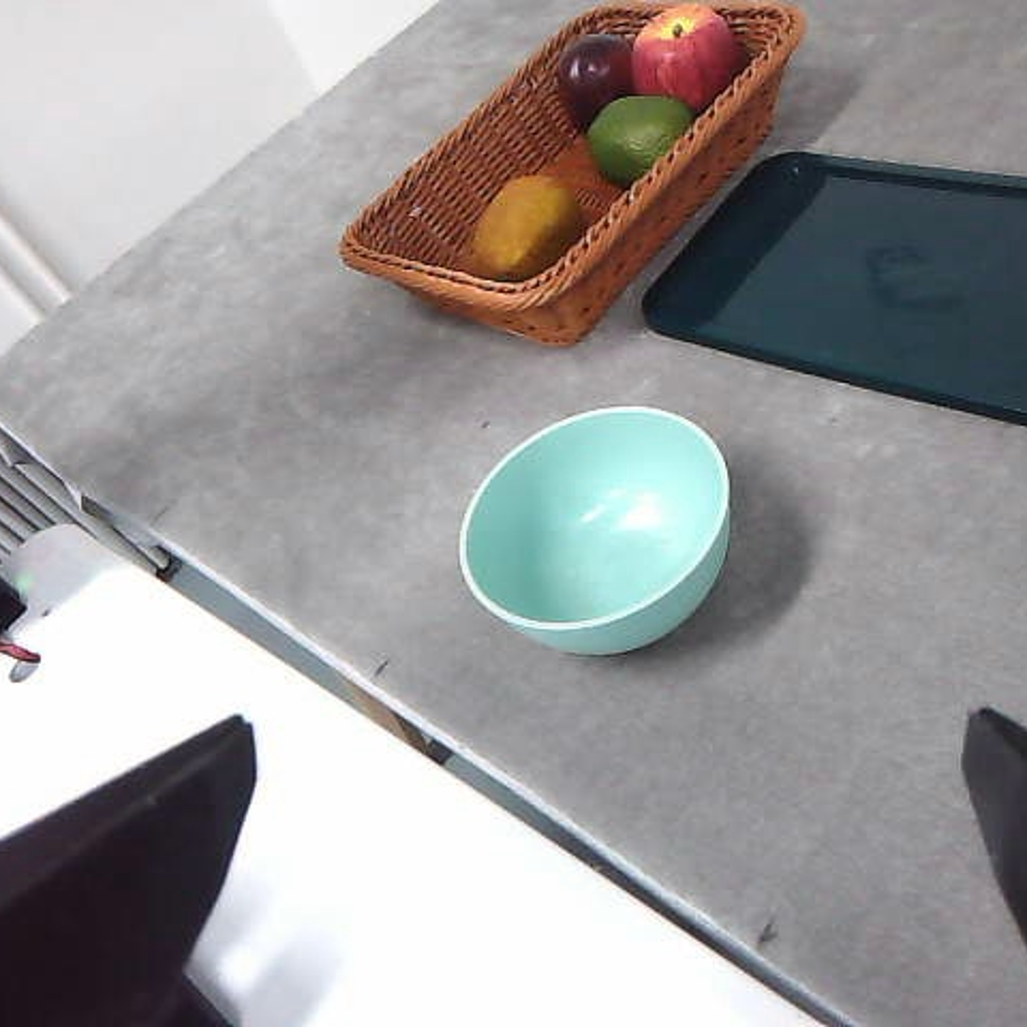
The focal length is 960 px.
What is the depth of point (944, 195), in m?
0.54
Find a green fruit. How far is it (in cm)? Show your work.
Position in the image: (640, 135)
Edge pixels: (598, 167), (669, 96)
Size in pixels = √((669 − 598)² + (167 − 96)²) = 100 px
Physical size ≈ 6.0 cm
Distance from the camera = focal length × physical size ÷ size in pixels = 960 × 6.0 ÷ 100 = 57.6 cm
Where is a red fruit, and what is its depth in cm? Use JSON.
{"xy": [690, 41], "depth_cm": 59.6}
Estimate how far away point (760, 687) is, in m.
0.39
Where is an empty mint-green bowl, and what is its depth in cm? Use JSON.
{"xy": [595, 531], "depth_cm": 46.4}
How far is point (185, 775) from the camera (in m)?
0.10
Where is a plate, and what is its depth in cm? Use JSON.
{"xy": [933, 281], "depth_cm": 50.2}
